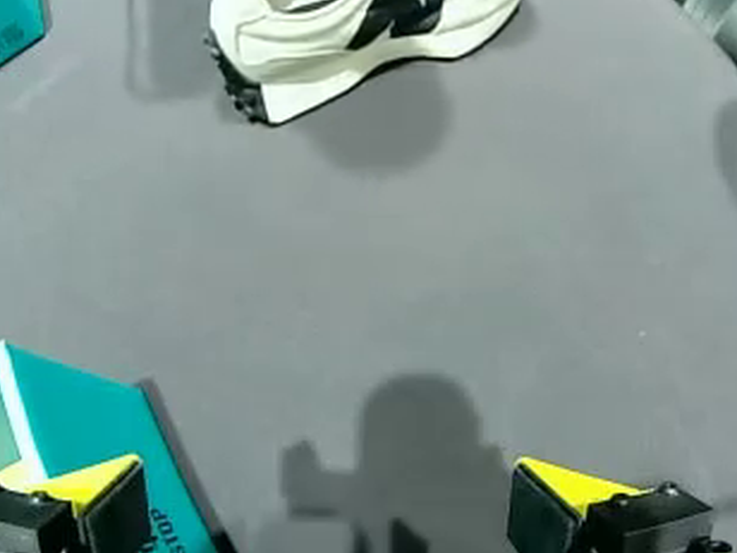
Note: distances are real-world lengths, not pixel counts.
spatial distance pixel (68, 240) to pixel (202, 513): 22.2 cm
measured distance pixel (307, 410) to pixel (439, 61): 28.7 cm
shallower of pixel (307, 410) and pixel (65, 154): Pixel (307, 410)
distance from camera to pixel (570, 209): 33.9 cm
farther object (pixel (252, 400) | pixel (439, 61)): Pixel (439, 61)
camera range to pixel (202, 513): 27.5 cm
